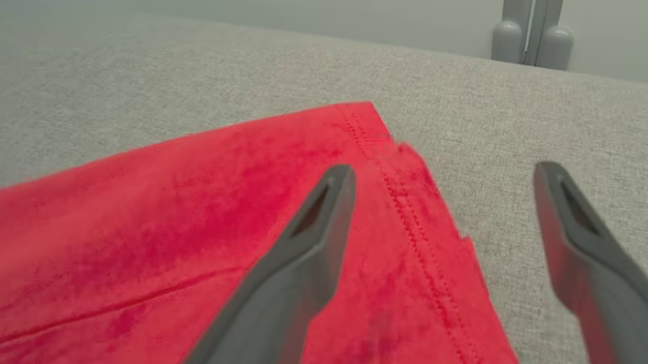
Q1. Checking: how far is the surface at (40, 134) from my camera right now, in cm?
A1. 31.6 cm

Q2. am i right that the surface at (491, 223) is further from camera than the surface at (49, 17)
Reply YES or NO.
A2. NO

Q3. Can you tell how far the surface at (566, 287) is from the camera, in cm?
A3. 7.8 cm

Q4. Does the surface at (628, 53) or the surface at (121, 49) sit farther from the camera?
A4. the surface at (628, 53)

Q5. From where this photo was taken, how far away is the surface at (517, 252), in cm?
A5. 19.8 cm

Q6. So how far is the surface at (49, 17) from the surface at (121, 49), in cm?
A6. 11.5 cm

Q7. Can you estimate how far the surface at (566, 287) is from the surface at (40, 134), in cm?
A7. 32.4 cm

